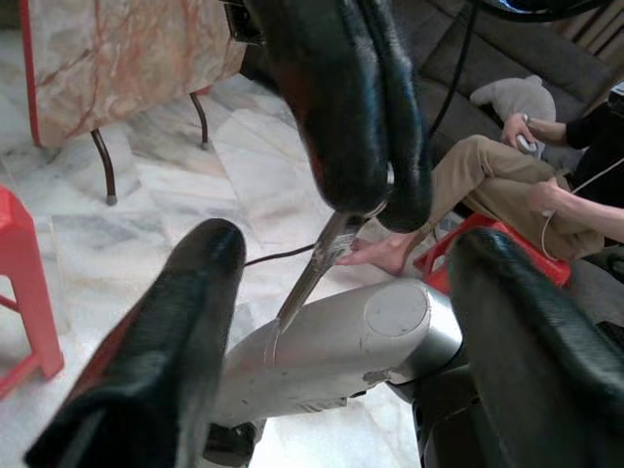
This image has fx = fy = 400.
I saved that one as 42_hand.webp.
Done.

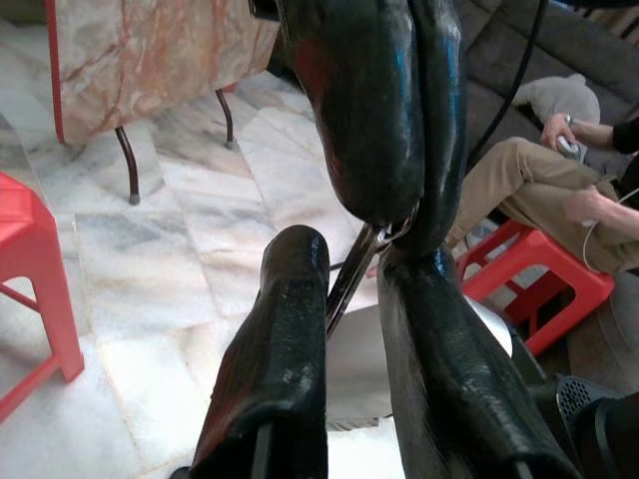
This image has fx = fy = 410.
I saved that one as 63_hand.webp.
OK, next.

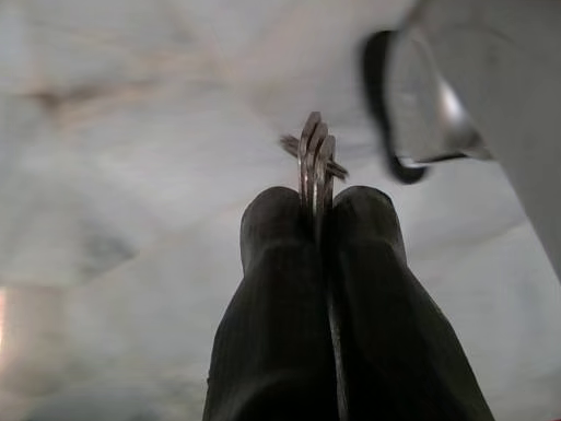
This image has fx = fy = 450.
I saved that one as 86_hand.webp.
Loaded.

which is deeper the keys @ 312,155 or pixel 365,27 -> Checking the keys @ 312,155 against pixel 365,27, the farther from the camera turns out to be pixel 365,27.
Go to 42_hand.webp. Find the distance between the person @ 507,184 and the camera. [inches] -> Measured from the camera, the person @ 507,184 is 46 in away.
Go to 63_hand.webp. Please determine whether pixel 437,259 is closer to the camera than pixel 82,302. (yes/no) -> Yes.
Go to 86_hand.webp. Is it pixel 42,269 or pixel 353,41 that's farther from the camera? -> Of pixel 42,269 and pixel 353,41, the more distant from the viewpoint is pixel 42,269.
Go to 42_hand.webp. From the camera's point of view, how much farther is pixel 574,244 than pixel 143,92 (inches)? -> Behind pixel 143,92, at a greater camera distance, sits pixel 574,244, by 7 in.
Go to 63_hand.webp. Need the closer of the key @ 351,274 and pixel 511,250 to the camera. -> For the key @ 351,274 versus pixel 511,250, closer to the camera is the key @ 351,274.
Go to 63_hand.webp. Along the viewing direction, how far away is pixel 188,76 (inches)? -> From where the picture was taken, pixel 188,76 is about 38 in away.
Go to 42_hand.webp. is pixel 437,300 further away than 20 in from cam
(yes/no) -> No.
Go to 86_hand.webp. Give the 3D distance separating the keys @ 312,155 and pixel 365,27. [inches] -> The distance from the keys @ 312,155 to pixel 365,27 is 19 in.
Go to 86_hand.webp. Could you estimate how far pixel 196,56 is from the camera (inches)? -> Along the camera's viewing axis, pixel 196,56 is 22 in out.
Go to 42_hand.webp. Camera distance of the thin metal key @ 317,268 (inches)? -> The thin metal key @ 317,268 sits 5 in from the camera.
